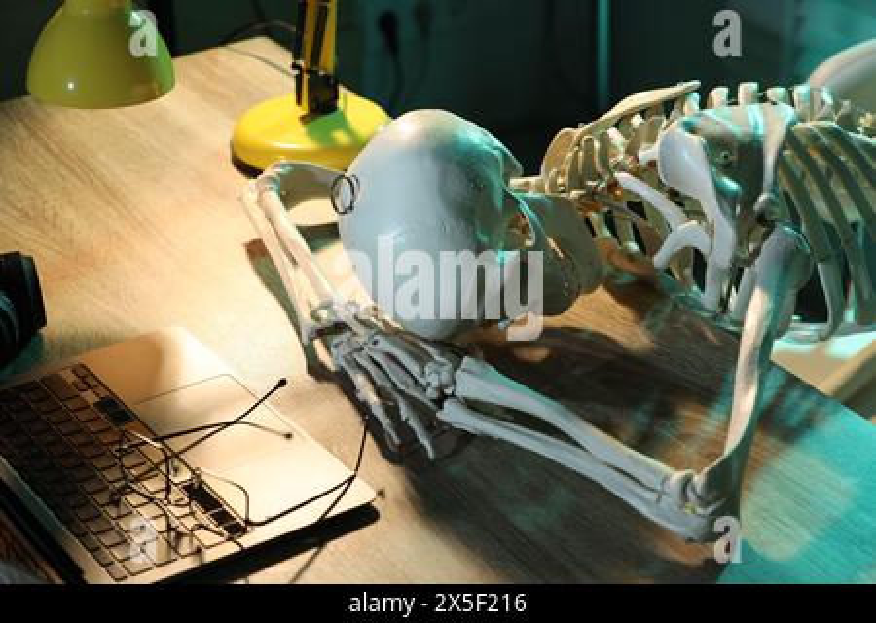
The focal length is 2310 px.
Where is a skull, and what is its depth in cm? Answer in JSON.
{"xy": [458, 230], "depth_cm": 169.8}
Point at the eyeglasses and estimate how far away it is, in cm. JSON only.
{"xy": [201, 483], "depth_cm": 167.1}
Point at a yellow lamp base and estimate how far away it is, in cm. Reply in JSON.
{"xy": [308, 137], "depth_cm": 214.8}
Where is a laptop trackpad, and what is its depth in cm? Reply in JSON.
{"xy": [244, 446], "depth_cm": 171.5}
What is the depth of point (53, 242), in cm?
201.4
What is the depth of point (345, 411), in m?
1.778
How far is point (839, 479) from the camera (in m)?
1.691
